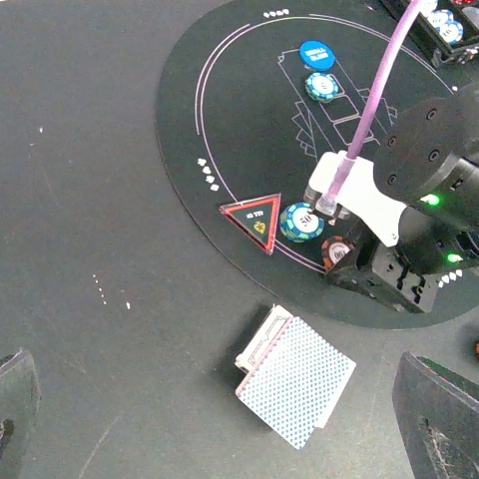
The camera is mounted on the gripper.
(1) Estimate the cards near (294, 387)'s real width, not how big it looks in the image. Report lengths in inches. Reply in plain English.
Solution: The breadth of the cards near (294, 387) is about 2.7 inches.
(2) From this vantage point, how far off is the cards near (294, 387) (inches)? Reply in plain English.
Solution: The cards near (294, 387) has a depth from the camera of 12.4 inches.
